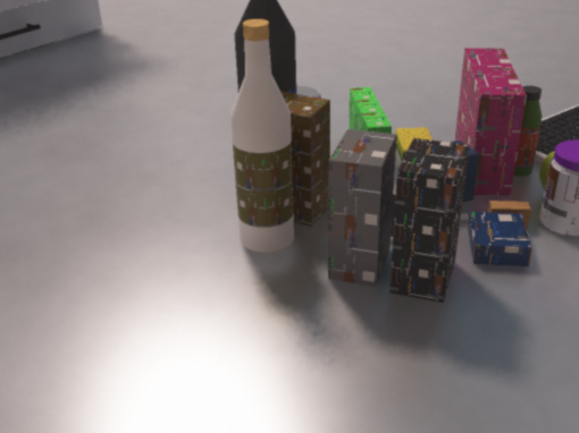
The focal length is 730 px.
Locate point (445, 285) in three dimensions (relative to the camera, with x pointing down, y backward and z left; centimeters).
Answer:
(8.3, -86.7, -18.8)

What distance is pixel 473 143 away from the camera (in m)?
1.066

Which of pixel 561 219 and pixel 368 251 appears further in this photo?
pixel 561 219

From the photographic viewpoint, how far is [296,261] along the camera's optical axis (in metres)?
0.968

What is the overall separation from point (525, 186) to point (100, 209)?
25.66 inches

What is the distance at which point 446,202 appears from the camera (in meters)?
0.811

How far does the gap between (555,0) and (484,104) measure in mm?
1169

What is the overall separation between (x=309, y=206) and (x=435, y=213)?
0.243 metres

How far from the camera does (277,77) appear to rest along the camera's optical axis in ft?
3.434

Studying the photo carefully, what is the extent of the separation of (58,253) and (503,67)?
71.0cm

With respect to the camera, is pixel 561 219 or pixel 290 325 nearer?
pixel 290 325

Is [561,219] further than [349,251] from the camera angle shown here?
Yes

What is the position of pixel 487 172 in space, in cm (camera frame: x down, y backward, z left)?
(-6.5, -108.5, -29.7)

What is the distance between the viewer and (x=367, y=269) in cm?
90.4

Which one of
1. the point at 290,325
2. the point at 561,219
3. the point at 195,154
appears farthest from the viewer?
the point at 195,154

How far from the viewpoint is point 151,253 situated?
99.3 centimetres

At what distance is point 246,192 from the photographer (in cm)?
94.6

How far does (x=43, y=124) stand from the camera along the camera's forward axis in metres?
1.373

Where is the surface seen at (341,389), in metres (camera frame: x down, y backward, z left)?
(0.183, -0.763, -0.055)

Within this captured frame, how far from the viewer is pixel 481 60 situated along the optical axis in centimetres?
114.0

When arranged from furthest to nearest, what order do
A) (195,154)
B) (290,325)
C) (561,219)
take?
(195,154) > (561,219) > (290,325)

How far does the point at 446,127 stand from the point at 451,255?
49.6 centimetres

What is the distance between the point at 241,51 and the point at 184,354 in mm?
451
